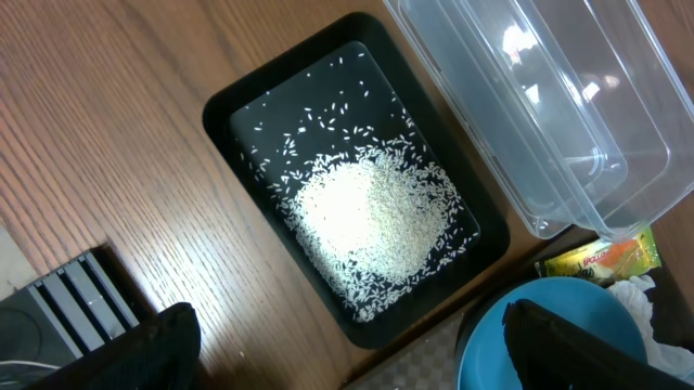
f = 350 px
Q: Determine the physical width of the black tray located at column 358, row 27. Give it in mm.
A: Around 199 millimetres, I'd say.
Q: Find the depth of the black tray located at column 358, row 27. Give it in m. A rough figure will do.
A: It's roughly 0.34 metres from the lens.
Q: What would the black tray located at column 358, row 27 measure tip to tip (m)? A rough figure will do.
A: 0.29 metres.
